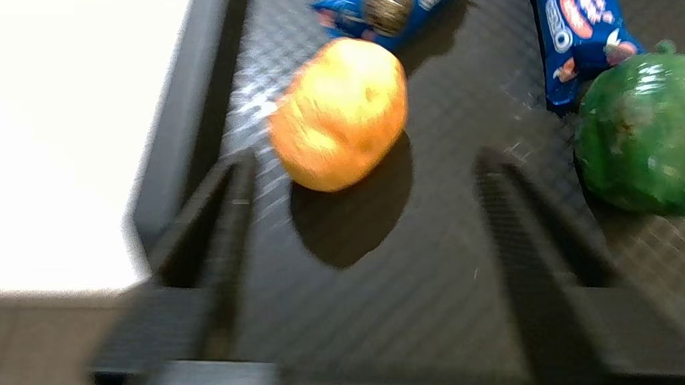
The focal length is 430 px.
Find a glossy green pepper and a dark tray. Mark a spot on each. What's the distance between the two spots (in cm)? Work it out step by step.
Glossy green pepper: pixel (669, 110), depth ≈ 20.0 cm
Dark tray: pixel (368, 302), depth ≈ 22.9 cm
Difference in the image plane ≈ 17.0 cm
Depth difference = 22.9 - 20.0 = 2.9 cm
Total distance = √(difference in the image plane² + depth difference²) = √(17.0² + 2.9²) = 17.2 cm
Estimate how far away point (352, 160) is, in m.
0.22
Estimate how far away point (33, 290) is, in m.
0.24
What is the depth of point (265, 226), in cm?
24.8
